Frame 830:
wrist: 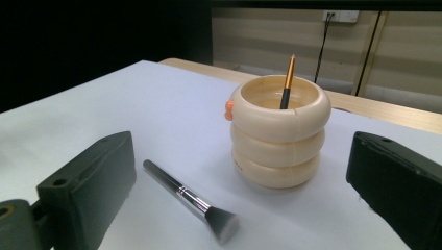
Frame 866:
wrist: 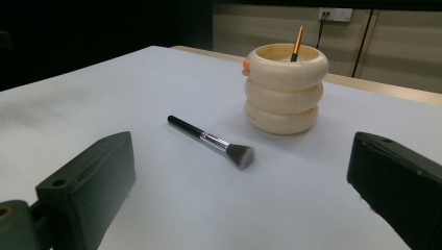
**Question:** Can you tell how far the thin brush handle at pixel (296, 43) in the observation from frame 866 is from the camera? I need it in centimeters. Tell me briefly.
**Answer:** About 30.7 cm from the camera.

